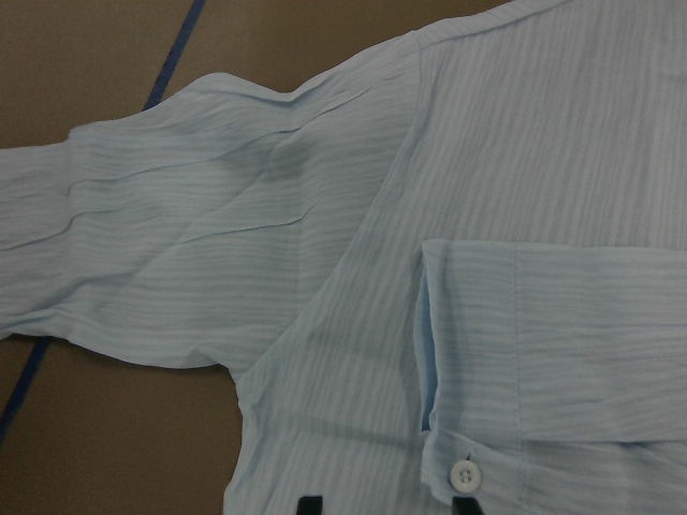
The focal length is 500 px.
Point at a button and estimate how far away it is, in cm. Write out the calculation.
Location: (466, 476)
Edge pixels: (450, 476), (480, 476)
Size in the image = 480 - 450 = 30 px
Real size ≈ 1.2 cm
Distance = focal length * real size / size in the image = 500 * 1.2 / 30 = 20.0 cm
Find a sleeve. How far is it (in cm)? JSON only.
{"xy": [136, 258], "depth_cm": 28.5}
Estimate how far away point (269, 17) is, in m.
0.331
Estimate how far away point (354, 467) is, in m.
0.218
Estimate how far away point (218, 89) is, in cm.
30.9
